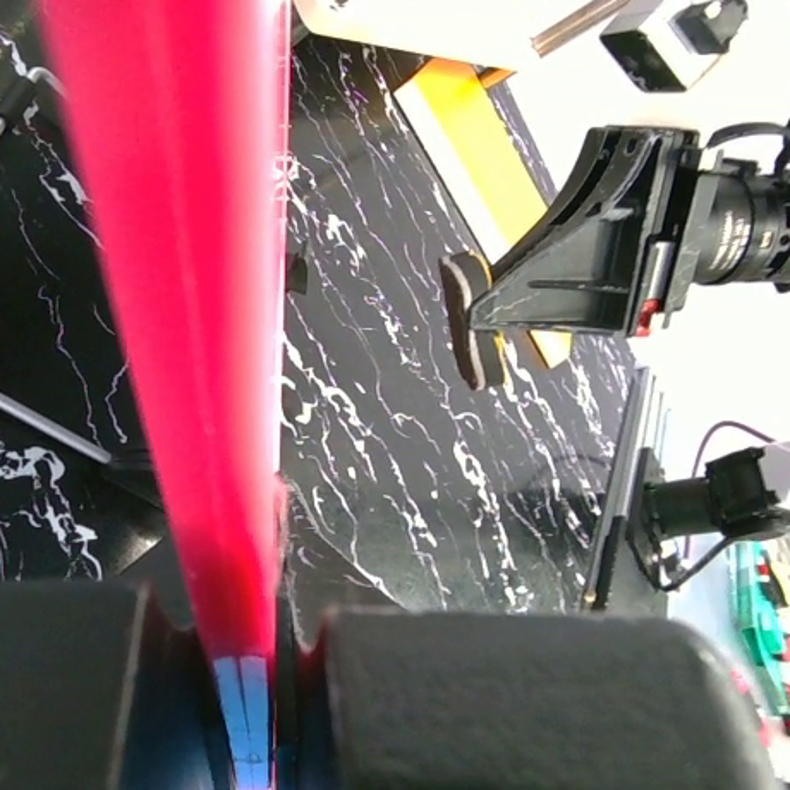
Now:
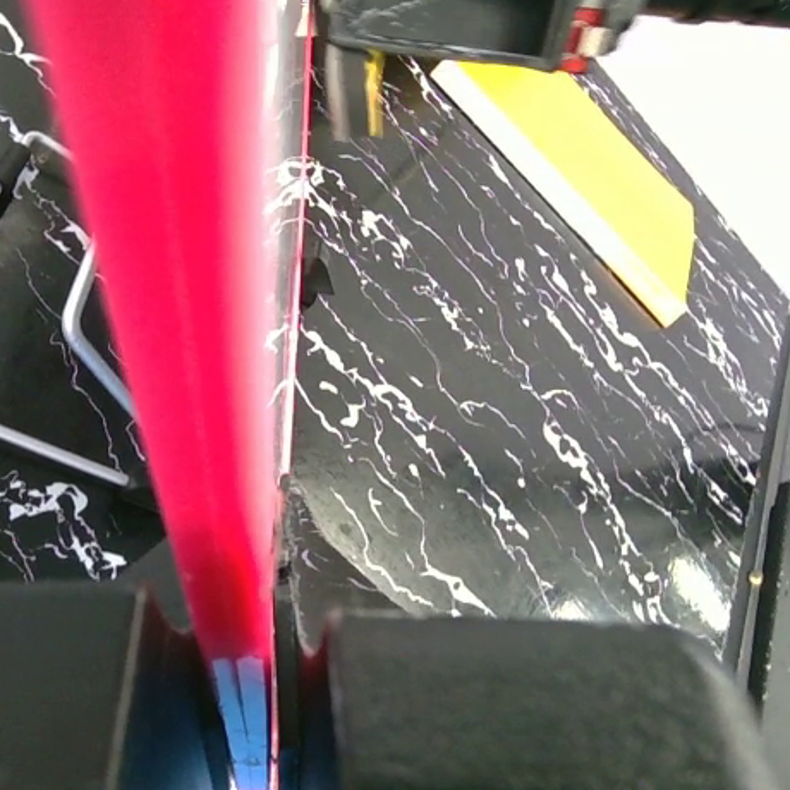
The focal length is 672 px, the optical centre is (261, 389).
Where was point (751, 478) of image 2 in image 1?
[597, 510]
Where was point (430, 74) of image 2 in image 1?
[394, 92]
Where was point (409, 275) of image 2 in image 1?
[362, 284]
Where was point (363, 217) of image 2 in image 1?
[328, 220]
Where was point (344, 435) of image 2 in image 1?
[297, 431]
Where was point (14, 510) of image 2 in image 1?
out of view
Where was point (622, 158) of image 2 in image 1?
[533, 209]
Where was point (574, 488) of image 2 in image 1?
[473, 504]
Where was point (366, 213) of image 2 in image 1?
[332, 217]
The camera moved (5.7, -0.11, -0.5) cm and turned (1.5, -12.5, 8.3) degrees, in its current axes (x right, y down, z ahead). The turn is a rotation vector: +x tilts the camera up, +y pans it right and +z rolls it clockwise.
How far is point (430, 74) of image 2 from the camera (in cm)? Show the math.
In image 1: (394, 92)
Lens distortion: small
Corrected for the turn = (394, 92) rotated by (-1.5, 12.5, -8.3) degrees = (506, 67)
Shift in x = 506 - 430 = 76 px
Pixels from centre = 506 - 261 = 245 px
Depth = (focal length * move right - pixels from centre * move ahead) / shift = (672 * 5.7 - 245 * (-0.5)) / 76 = (3830.4 - (-122.5)) / 76 = 3952.9 / 76 = 52.0 cm
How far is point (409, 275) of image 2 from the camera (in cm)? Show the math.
In image 1: (362, 284)
Lens distortion: small
Corrected for the turn = (362, 284) rotated by (-1.5, 12.5, -8.3) degrees = (502, 271)
Shift in x = 502 - 409 = 93 px
Pixels from centre = 502 - 261 = 241 px
Depth = (focal length * move right - pixels from centre * move ahead) / shift = (672 * 5.7 - 241 * (-0.5)) / 93 = (3830.4 - (-120.5)) / 93 = 3950.9 / 93 = 42.5 cm
